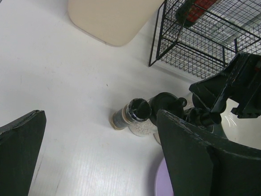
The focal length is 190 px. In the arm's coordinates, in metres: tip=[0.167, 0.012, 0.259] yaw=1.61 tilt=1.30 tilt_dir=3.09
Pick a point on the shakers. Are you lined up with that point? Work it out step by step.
Shakers: pixel (131, 113)
Where the gripper would land if lowered vertically: (64, 148)
Error right in the picture: about 0.094 m
Error up in the picture: about 0.047 m
Picture right, in the arm's axes = (cos(yaw), sin(yaw)) = (cos(1.61), sin(1.61)) = (-0.039, 0.999)
Picture up, in the arm's axes = (-sin(yaw), cos(yaw)) = (-0.999, -0.039)
Move = error right * picture right + error up * picture up = 0.094 * (-0.039, 0.999) + 0.047 * (-0.999, -0.039) = (-0.051, 0.092) m
Goal = tip + move = (0.167, 0.012) + (-0.051, 0.092) = (0.116, 0.104) m
Distance to move = sqrt((-0.051)^2 + 0.092^2) = 0.105 m
Lined up (within 0.02 m)? 0.105 >= 0.02, so no
